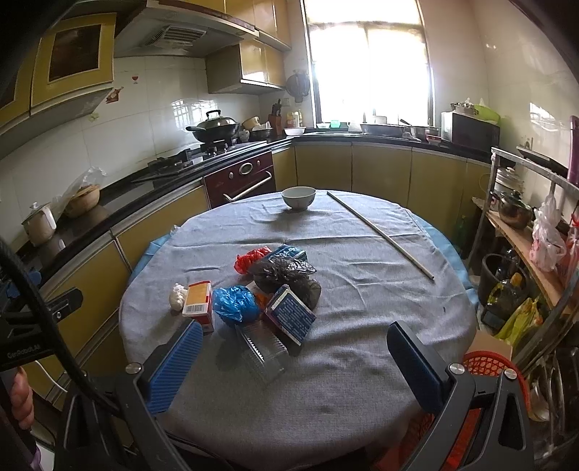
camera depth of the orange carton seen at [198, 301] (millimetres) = 345
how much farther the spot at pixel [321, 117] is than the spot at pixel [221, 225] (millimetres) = 1175
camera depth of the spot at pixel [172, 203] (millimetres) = 677
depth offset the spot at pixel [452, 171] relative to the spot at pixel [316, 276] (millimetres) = 705
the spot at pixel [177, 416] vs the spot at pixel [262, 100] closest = spot at pixel [177, 416]
